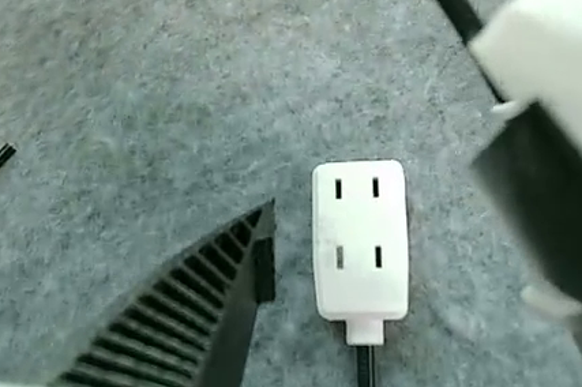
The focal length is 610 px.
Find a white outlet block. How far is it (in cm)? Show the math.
Position in the image: (357, 241)
Opposite edges: (358, 161), (363, 343)
Size in pixels = sqrt((363 - 358)^2 + (343 - 161)^2) = 182 px
Real size ≈ 5.6 cm
Depth = focal length * real size / size in pixels = 610 * 5.6 / 182 = 18.8 cm
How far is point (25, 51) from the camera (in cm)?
27.7
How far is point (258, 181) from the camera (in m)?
0.23
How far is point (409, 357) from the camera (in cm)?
19.0
